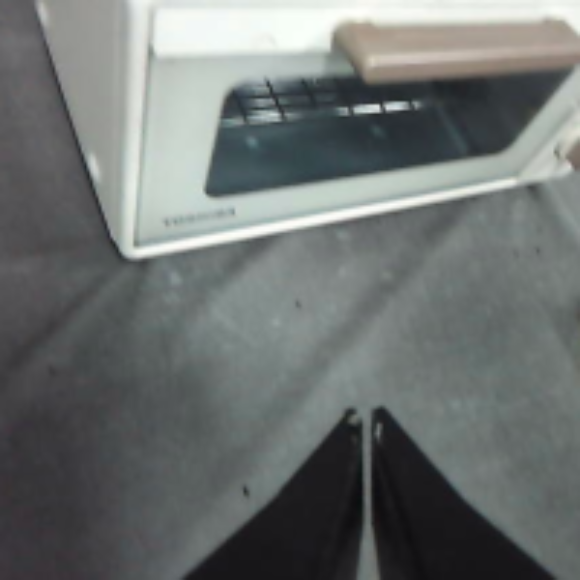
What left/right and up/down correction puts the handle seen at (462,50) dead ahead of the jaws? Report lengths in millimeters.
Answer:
right 41 / up 72
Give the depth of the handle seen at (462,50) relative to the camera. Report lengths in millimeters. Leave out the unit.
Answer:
267
